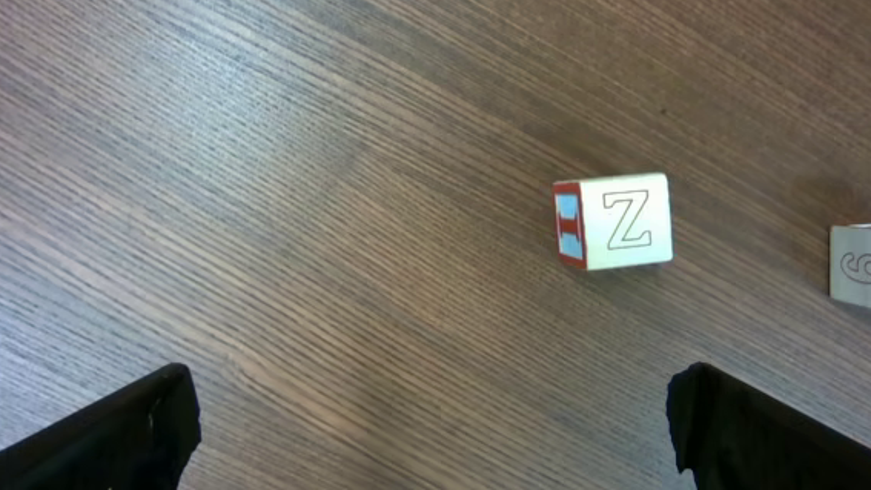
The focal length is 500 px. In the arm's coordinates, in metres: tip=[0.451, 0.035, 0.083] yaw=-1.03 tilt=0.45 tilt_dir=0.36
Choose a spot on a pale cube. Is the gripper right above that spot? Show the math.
Pale cube: at (613, 208)
Where the gripper would land: (418, 299)
Error right in the picture ≈ 0.062 m
Error up in the picture ≈ 0.035 m
Picture right, in the arm's axes = (cos(yaw), sin(yaw)) = (cos(-1.03), sin(-1.03)) = (0.515, -0.857)
Picture up, in the arm's axes = (-sin(yaw), cos(yaw)) = (0.857, 0.515)
Move = error right × picture right + error up × picture up = 0.062 × (0.515, -0.857) + 0.035 × (0.857, 0.515) = (0.062, -0.035) m
New position = tip + move = (0.451, 0.035) + (0.062, -0.035) = (0.513, 0.000) m
Length of the move = √(0.062² + (-0.035)²) = 0.071 m
Lined up (within 0.02 m)? 0.071 ≥ 0.02, so no
